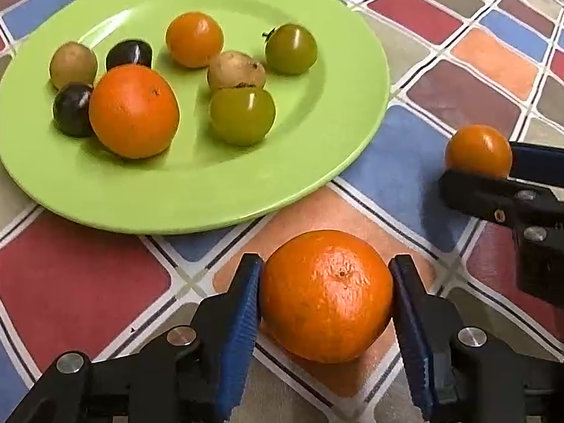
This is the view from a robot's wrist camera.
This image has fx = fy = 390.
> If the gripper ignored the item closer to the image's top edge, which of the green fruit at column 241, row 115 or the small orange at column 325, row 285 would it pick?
the small orange
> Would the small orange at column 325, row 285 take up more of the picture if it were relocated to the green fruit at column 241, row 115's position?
no
